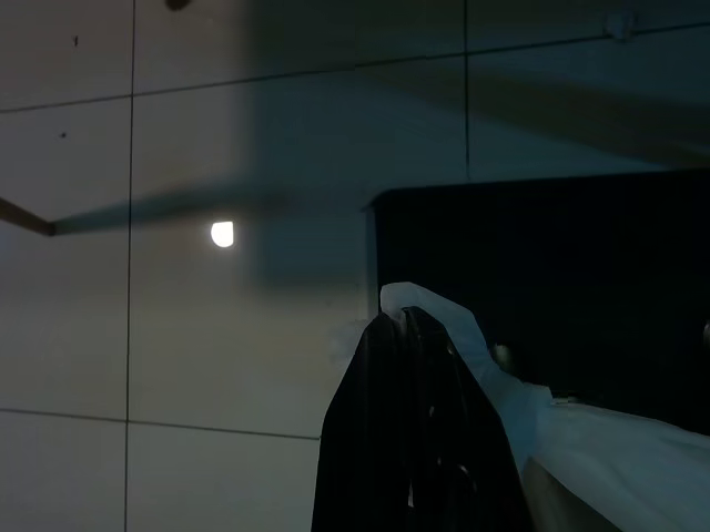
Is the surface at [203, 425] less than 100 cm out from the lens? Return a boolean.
true

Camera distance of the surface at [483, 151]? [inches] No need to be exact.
26 in

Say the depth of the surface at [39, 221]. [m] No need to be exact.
0.84 m

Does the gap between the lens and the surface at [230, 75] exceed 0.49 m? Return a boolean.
true

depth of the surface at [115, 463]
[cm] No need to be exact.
81 cm

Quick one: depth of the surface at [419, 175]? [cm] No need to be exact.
67 cm

